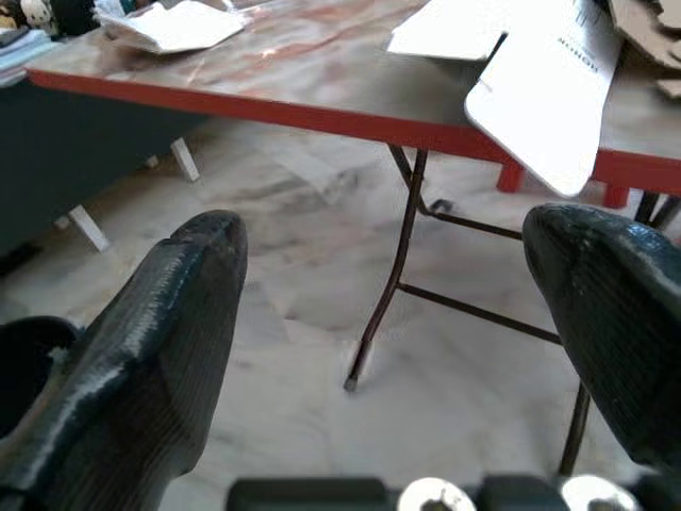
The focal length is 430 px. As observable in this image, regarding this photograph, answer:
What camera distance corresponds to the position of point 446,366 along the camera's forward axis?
90.4 cm

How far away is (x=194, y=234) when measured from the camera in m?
0.076

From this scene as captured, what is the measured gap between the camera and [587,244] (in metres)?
0.074

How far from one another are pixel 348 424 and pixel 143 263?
858 mm

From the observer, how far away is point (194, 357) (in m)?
0.066

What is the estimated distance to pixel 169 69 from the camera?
344 mm

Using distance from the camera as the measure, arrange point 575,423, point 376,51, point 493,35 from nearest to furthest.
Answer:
point 493,35 → point 376,51 → point 575,423

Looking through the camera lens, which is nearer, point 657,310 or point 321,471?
point 657,310

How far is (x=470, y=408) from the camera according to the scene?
33.25 inches

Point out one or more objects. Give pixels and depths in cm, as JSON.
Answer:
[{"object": "table leg", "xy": [394, 283], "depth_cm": 88.4}]

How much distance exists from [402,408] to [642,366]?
0.851 meters

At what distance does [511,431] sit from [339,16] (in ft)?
2.499

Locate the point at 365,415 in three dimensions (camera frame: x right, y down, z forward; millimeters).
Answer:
(49, 314, 865)

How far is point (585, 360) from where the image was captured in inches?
3.11

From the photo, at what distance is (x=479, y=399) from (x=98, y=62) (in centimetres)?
81.5

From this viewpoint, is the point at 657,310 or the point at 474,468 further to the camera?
the point at 474,468

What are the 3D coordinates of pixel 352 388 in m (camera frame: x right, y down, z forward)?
(0.025, 0.271, 0.904)

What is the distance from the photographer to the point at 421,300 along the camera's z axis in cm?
102.4
